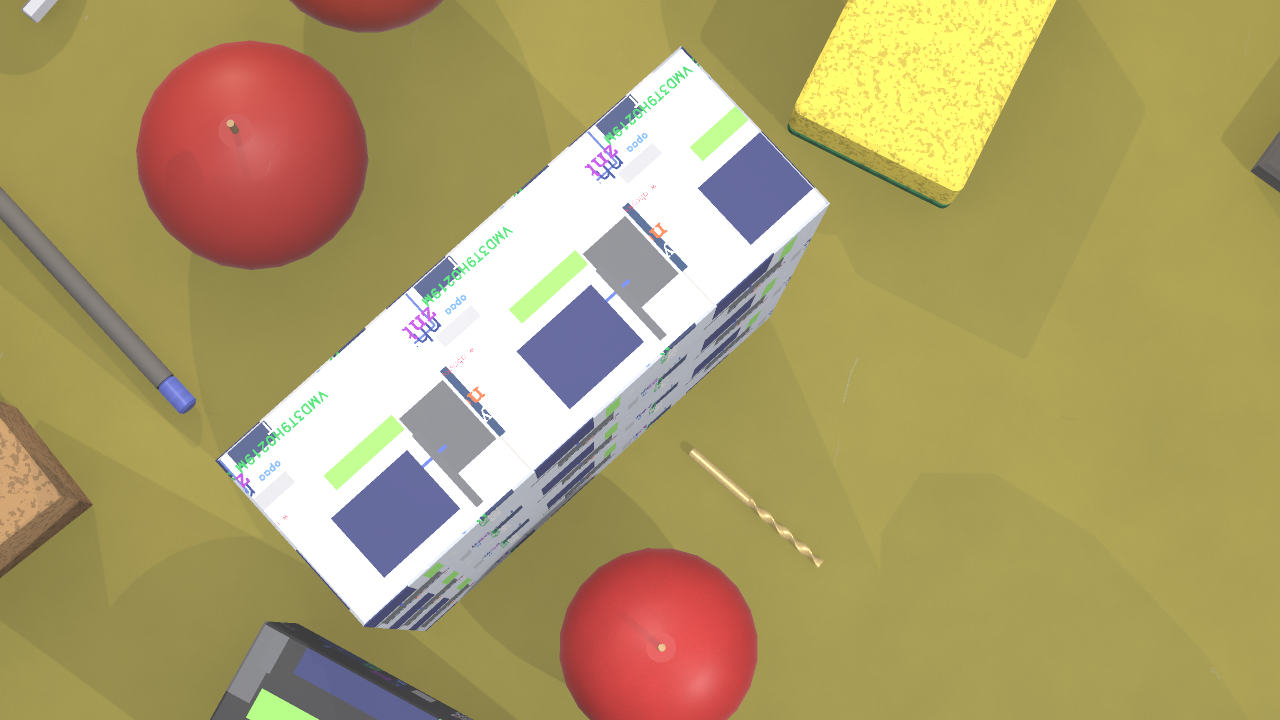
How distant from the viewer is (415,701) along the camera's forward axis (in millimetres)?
708

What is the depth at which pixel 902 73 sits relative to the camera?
775 millimetres

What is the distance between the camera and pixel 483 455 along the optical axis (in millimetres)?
578

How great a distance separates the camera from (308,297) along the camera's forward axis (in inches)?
31.25

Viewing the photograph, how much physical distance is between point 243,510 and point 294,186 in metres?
0.130

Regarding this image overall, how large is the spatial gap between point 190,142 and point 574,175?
7.66 inches

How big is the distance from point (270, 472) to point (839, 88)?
0.293 metres

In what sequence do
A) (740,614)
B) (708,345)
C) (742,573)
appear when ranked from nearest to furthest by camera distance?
(708,345)
(740,614)
(742,573)

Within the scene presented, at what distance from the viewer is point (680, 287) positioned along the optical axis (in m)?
0.585

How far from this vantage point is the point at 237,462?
1.890ft

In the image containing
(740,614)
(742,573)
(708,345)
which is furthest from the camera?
(742,573)

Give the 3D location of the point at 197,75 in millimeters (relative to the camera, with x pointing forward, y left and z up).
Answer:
(734, 153, 98)

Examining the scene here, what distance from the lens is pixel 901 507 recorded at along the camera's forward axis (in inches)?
31.02

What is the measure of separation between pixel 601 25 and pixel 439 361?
26.5cm

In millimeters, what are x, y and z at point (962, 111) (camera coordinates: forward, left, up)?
(773, -117, 91)

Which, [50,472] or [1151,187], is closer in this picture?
[50,472]

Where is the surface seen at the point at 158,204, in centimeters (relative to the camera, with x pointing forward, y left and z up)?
(74.2, 16.8, 5.4)

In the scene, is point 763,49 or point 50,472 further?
point 763,49

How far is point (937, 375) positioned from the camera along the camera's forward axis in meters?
0.795

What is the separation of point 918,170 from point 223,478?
0.915 ft

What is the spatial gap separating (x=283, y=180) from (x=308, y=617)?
164 mm

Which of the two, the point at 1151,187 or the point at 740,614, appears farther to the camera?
the point at 1151,187

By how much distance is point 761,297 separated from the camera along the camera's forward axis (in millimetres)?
683
